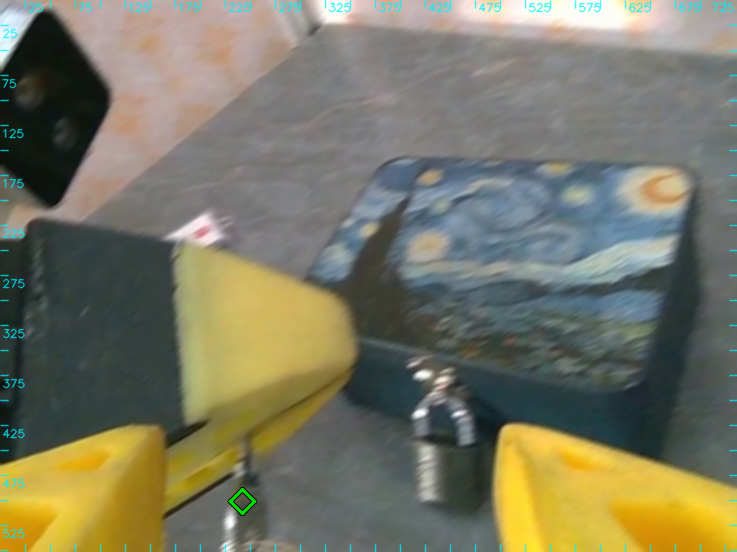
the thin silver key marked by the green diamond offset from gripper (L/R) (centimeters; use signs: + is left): 1.7
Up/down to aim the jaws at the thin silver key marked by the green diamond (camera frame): down
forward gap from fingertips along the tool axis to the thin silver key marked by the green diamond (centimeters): 2.6
